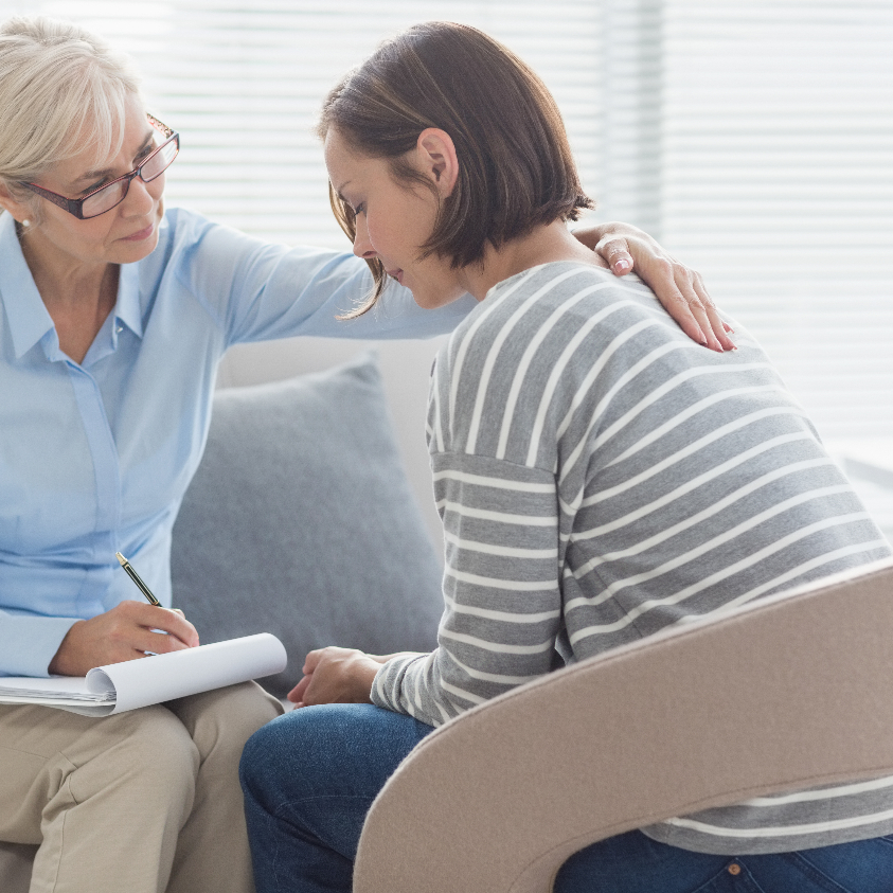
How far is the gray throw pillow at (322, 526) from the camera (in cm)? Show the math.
Endpoints: (217, 393), (301, 675)
True size ≈ 30.4 cm
Size in the image = √((301 - 217)² + (675 - 393)²) = 294 px
Focal length ≈ 3140 px
Depth = focal length · true size / size in the image = 3140 · 30.4 / 294 = 324.7 cm
